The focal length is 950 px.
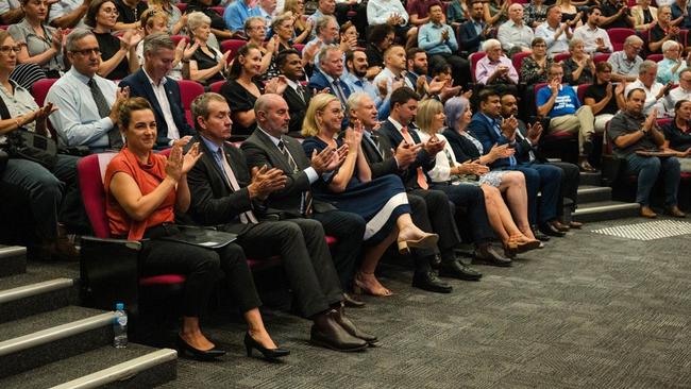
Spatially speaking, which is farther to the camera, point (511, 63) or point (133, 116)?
point (511, 63)

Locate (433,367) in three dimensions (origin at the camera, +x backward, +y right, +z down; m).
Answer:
(-3.60, 0.33, 0.65)

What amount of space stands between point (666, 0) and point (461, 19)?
2740 millimetres

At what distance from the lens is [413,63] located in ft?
23.6

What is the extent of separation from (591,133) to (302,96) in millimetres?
2694

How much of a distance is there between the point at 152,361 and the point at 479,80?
5315 millimetres

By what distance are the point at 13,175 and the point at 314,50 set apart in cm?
320

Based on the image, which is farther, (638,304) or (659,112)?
(659,112)

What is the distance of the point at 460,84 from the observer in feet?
27.6

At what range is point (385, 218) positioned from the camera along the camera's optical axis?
15.1ft

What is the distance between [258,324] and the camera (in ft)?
11.9

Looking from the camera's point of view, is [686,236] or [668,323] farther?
[686,236]

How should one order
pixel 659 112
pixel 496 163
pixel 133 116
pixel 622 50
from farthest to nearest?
pixel 622 50 → pixel 659 112 → pixel 496 163 → pixel 133 116

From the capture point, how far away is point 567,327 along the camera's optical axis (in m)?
4.17

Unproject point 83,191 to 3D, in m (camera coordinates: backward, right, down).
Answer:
(-3.58, -0.99, -0.01)

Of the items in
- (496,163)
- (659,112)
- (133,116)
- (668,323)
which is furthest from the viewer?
(659,112)

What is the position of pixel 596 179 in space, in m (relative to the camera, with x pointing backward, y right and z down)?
(-7.45, 1.97, -0.12)

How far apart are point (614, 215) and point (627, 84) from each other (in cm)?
150

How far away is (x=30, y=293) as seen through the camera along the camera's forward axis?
3428 mm

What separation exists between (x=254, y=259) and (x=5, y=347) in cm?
114

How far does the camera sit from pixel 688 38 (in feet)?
32.2

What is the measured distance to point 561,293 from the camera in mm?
4758

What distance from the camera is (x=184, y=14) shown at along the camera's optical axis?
696 cm
